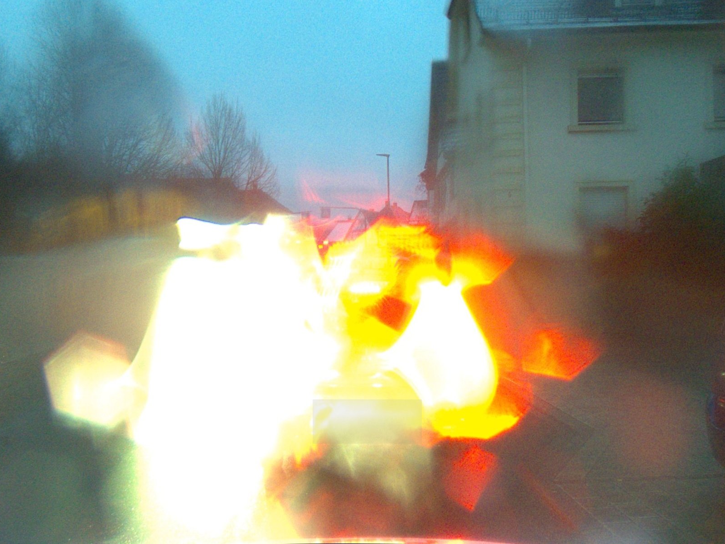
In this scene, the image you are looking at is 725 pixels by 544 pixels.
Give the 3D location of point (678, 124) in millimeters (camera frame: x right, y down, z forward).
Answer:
(7302, -3243, 17133)

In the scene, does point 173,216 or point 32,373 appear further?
point 173,216

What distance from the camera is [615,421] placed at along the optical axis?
7.19m

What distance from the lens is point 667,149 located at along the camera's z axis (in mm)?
17119

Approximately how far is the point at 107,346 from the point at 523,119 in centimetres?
1039

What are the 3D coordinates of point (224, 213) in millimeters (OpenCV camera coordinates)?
(-8745, -3520, 46180)

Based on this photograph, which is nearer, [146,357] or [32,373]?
[32,373]

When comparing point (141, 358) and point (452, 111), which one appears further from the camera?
point (452, 111)

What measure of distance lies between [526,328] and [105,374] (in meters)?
8.52

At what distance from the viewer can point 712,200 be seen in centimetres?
1492

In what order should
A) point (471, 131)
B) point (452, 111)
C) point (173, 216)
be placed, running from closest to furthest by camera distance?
point (471, 131) < point (452, 111) < point (173, 216)

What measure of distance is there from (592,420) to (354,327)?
325 cm

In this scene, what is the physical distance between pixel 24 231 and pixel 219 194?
1428 centimetres

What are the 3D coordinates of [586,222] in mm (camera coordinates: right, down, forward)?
(5263, -1102, 17346)

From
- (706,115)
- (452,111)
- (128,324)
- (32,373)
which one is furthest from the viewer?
(452,111)

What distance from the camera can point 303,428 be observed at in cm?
511

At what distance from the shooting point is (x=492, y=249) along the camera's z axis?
18.1m

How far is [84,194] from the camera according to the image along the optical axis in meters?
27.8

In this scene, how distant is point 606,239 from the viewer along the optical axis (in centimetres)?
1553

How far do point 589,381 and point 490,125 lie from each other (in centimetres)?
997

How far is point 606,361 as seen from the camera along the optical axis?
35.4ft

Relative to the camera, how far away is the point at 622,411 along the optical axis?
7535 millimetres

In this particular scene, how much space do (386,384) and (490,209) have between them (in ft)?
45.0
